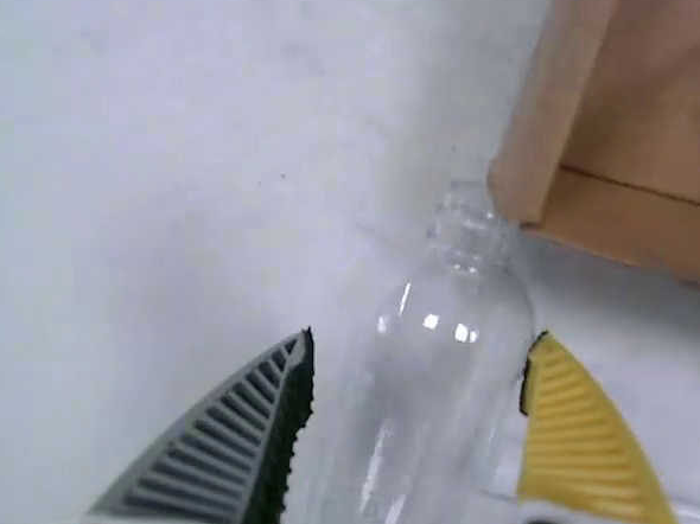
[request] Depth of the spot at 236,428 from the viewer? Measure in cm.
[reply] Around 10cm.
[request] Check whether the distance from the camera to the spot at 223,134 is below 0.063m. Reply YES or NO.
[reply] NO.
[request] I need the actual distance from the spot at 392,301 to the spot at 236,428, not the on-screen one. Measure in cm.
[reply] Around 7cm.
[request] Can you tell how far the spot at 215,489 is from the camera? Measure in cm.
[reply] Around 8cm.
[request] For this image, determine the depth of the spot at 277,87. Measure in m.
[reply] Around 0.14m.
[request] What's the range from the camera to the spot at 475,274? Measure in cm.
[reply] Around 15cm.
